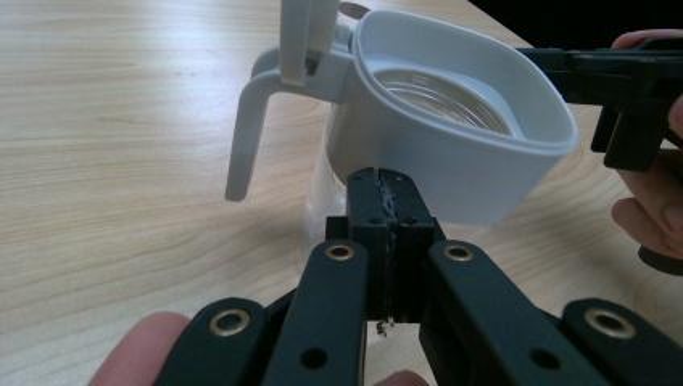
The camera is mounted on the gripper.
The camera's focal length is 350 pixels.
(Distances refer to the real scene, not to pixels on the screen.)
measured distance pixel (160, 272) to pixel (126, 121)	10.5 cm
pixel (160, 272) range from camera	15.2 cm
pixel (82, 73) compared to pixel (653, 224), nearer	Pixel (653, 224)
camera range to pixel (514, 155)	9.3 cm
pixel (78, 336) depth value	12.9 cm
